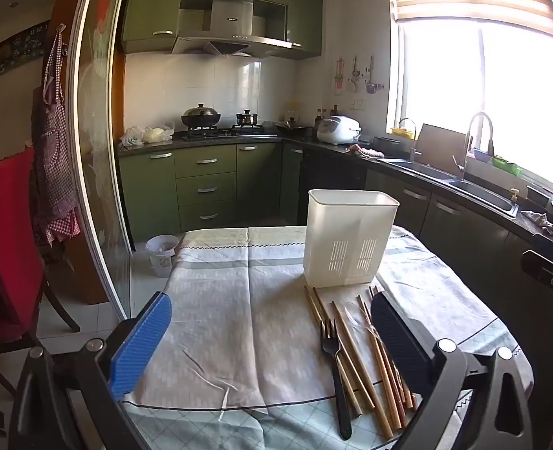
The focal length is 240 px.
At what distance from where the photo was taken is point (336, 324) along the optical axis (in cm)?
33.3

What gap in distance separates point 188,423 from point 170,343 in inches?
4.86

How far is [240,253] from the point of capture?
0.494m

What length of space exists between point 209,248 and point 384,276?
0.365 m

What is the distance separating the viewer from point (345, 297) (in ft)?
1.266

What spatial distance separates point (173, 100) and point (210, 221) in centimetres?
113.1

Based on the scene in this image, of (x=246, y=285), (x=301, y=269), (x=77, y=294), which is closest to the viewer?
(x=246, y=285)

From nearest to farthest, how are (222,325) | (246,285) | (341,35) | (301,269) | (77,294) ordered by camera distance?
1. (222,325)
2. (246,285)
3. (301,269)
4. (77,294)
5. (341,35)

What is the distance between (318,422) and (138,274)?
1.588 m

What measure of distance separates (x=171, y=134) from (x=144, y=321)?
1943mm

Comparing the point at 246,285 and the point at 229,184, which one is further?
the point at 229,184

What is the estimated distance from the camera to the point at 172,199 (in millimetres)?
1659

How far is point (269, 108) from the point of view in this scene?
2270mm

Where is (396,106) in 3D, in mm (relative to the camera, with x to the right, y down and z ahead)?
(940, -928, 1561)

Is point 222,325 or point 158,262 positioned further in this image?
point 158,262

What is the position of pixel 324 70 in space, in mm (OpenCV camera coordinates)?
(462, -1468, 1932)

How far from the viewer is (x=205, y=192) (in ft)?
5.808

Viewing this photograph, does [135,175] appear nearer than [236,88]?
Yes

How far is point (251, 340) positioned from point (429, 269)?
1.364 ft

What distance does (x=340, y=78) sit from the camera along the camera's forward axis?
1848 millimetres

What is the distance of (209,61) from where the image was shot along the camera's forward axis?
1.782 m

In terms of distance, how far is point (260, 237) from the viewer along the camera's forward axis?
0.559 meters

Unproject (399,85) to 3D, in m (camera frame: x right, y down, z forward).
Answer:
(0.965, -1.087, 1.484)
